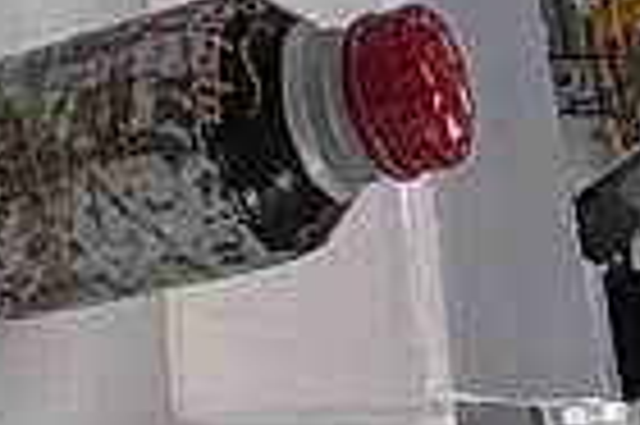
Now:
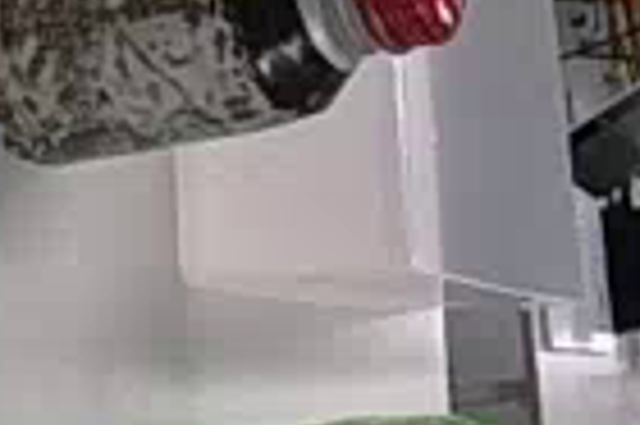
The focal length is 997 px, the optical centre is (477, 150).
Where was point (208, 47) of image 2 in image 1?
[192, 190]
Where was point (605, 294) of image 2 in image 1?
[613, 362]
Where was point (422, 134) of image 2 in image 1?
[422, 225]
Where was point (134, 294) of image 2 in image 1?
out of view
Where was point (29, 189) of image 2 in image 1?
out of view
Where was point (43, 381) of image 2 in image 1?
out of view
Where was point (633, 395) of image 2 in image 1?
out of view
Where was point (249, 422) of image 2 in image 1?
out of view
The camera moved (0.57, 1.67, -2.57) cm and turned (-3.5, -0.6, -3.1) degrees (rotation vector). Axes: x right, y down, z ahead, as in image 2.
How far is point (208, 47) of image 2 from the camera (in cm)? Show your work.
Match in image 1: (192, 190)
Lens distortion: small
Corrected for the turn = (192, 190) rotated by (3.5, 0.6, 3.1) degrees = (203, 114)
Parallax in y = 114 − 47 = 67 px
Pixels from centre = 114 − 150 = -36 px
Depth = (focal length × move down − pixels from centre × move ahead) ÷ parallax = (997 × 1.67 − (-36) × (-2.57)) ÷ 67 = (1664.99 − 92.52) ÷ 67 = 1572.47 ÷ 67 = 23.5 cm
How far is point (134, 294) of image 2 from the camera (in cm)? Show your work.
Match in image 1: out of view, so can't triangulate
Depth by eye ≈ 32.0 cm
